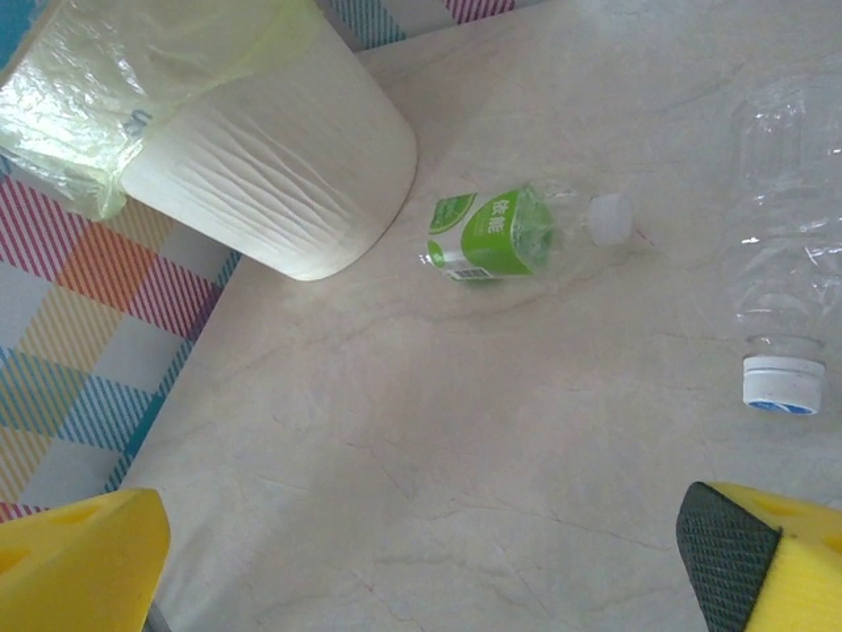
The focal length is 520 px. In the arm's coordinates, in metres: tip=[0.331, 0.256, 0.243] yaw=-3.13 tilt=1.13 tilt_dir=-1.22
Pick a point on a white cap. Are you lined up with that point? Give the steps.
White cap: at (784, 383)
Where the gripper would land if it went straight down: (691, 594)
Offset right in the picture ≈ 0.069 m
Offset up in the picture ≈ 0.079 m
Picture right, in the arm's axes = (cos(yaw), sin(yaw)) = (cos(-3.13), sin(-3.13)) = (-1.000, -0.012)
Picture up, in the arm's axes = (-sin(yaw), cos(yaw)) = (0.012, -1.000)
Move = offset right × picture right + offset up × picture up = 0.069 × (-1.000, -0.012) + 0.079 × (0.012, -1.000) = (-0.068, -0.080) m
New position = tip + move = (0.331, 0.256) + (-0.068, -0.080) = (0.263, 0.176) m
Length of the move = √((-0.068)² + (-0.080)²) = 0.105 m
Lined up (within 0.02 m)? 0.105 ≥ 0.02, so no
